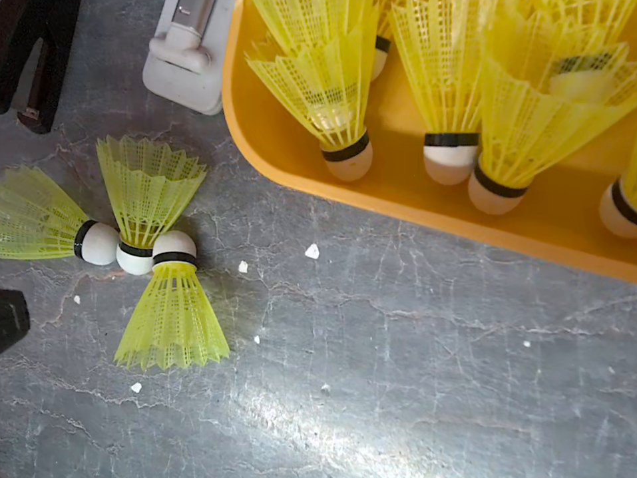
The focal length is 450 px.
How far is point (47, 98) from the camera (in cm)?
33.8
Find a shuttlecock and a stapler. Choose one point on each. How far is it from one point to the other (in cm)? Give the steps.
Shuttlecock: at (35, 223), depth ≈ 29.4 cm
Stapler: at (39, 4), depth ≈ 31.6 cm
Gap in the image plane ≈ 14.7 cm
Depth gap = 31.6 − 29.4 = 2.2 cm
Total distance = √(gap in the image plane² + depth gap²) = √(14.7² + 2.2²) = 14.9 cm
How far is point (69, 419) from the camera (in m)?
0.337
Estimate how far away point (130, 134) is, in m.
0.321
